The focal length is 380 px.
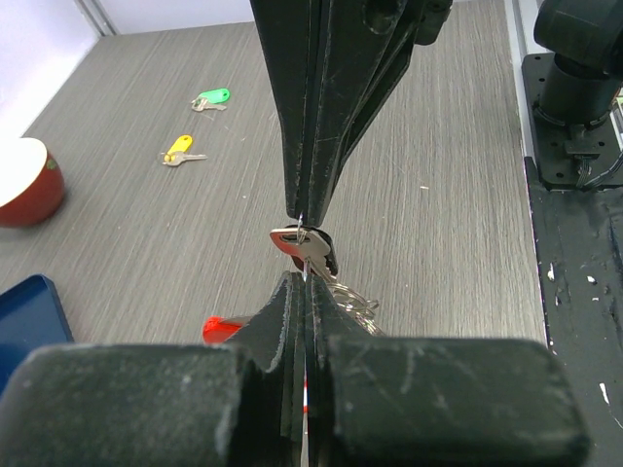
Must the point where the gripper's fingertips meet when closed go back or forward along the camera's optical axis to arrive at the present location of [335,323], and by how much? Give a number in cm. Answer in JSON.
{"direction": "back", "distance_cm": 5.7}

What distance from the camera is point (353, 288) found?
34.1 centimetres

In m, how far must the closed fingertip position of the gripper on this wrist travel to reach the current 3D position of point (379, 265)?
0.21

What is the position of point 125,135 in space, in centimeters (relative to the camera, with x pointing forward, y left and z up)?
(53.2, 26.2, 14.0)

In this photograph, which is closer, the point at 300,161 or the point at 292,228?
the point at 300,161

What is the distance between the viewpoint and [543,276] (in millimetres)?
313

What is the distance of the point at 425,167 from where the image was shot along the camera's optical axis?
0.40 metres

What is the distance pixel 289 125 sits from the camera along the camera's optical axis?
0.12 meters

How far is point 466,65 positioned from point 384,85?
39.7 centimetres

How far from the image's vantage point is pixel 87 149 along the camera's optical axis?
532 mm

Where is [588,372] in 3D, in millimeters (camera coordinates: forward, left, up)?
(270, -197, -98)

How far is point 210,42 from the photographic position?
2.051 ft

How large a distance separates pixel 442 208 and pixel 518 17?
0.34 metres

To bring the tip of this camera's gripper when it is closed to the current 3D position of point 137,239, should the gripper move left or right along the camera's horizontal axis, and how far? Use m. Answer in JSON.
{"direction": "left", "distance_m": 0.190}

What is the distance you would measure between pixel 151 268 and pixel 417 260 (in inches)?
10.55

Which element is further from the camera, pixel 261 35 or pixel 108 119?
pixel 108 119

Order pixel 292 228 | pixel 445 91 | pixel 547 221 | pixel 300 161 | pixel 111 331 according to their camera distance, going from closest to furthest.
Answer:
pixel 300 161, pixel 292 228, pixel 547 221, pixel 111 331, pixel 445 91

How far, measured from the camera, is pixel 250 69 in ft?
1.83

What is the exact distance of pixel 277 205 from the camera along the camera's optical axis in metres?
0.41

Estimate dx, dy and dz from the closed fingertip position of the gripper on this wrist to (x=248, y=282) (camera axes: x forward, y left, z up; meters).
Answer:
(0.216, 0.057, -0.027)

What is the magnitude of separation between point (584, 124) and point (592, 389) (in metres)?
0.25

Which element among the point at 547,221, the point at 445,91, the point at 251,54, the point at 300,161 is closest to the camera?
the point at 300,161

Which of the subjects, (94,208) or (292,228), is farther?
(94,208)

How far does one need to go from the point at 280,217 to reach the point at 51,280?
259 mm

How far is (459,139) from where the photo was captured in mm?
410

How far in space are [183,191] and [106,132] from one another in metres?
0.20

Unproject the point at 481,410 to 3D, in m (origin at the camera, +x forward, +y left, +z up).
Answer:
(0.031, -0.014, -0.014)
